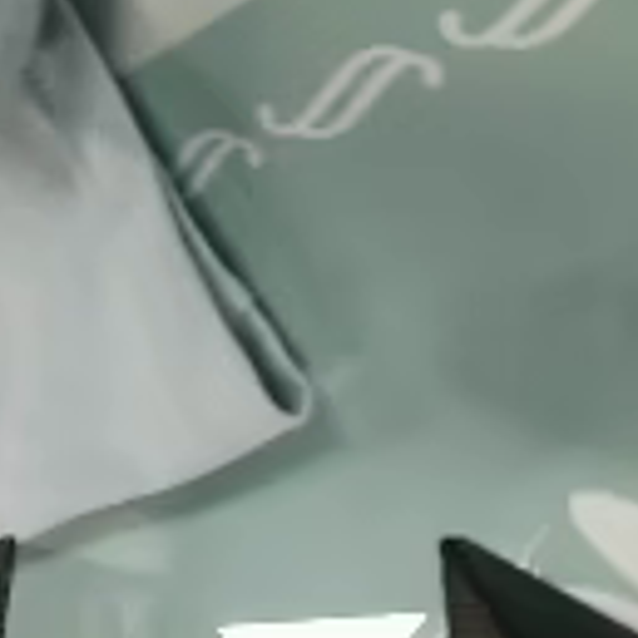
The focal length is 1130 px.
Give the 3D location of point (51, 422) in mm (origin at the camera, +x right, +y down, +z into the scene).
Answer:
(-61, 24, 255)

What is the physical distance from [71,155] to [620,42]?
10.7 cm

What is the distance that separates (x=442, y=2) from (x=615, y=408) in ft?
0.228

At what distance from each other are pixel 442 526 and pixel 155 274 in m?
0.073

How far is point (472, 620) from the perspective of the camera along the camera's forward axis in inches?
7.09

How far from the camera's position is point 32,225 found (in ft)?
0.775

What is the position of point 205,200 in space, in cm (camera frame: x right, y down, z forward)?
(-2.2, -2.3, 21.5)

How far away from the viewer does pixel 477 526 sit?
211 mm

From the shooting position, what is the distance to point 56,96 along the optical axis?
0.214m

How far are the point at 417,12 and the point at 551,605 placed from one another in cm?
9.0

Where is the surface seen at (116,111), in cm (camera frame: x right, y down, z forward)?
(-3.8, -3.9, 20.9)

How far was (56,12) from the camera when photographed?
0.676 feet

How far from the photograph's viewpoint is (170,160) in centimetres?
21.3

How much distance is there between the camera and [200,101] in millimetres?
204

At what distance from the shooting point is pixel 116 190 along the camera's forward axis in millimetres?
216

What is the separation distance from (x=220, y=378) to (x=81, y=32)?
0.228 ft

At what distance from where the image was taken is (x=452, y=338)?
0.196 meters

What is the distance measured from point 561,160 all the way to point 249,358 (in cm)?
7.4
